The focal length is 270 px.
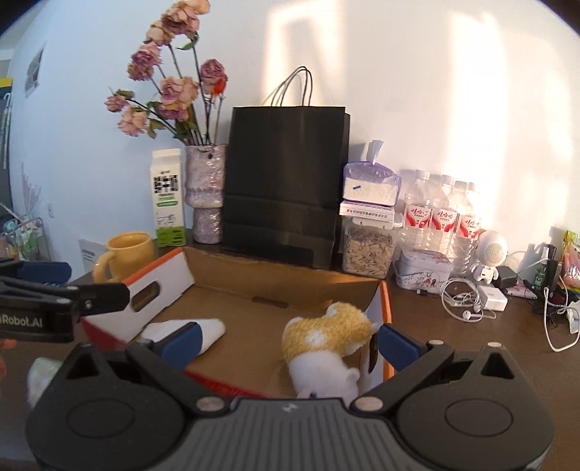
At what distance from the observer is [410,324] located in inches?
15.29

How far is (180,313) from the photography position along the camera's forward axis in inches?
14.77

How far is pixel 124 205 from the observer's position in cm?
85.5

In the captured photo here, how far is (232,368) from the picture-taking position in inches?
11.50

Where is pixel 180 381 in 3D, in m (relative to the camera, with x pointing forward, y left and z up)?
(0.063, 0.030, -0.032)

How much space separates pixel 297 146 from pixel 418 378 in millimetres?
504

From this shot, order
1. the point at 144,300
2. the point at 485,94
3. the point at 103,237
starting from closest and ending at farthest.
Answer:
the point at 144,300
the point at 485,94
the point at 103,237

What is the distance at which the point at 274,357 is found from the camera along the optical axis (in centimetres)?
31.5

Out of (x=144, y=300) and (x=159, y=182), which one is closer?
(x=144, y=300)

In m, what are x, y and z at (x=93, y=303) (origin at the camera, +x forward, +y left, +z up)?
(0.127, 0.116, -0.025)

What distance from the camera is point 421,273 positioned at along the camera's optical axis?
18.66 inches

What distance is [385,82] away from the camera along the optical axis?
0.475m

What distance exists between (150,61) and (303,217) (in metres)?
0.472

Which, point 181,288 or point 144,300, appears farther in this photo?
point 181,288

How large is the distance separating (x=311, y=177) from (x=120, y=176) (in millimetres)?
751

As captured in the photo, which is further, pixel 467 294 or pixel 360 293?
pixel 467 294

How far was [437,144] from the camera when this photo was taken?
0.492 meters

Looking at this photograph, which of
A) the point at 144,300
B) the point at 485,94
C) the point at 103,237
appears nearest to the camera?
the point at 144,300

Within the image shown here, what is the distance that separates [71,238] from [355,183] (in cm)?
141.9

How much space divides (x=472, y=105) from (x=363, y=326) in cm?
55.1

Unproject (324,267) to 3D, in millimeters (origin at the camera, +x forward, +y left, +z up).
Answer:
(555, -68, -12)

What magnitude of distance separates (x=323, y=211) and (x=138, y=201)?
68.1 centimetres

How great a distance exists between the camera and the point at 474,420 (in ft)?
0.138
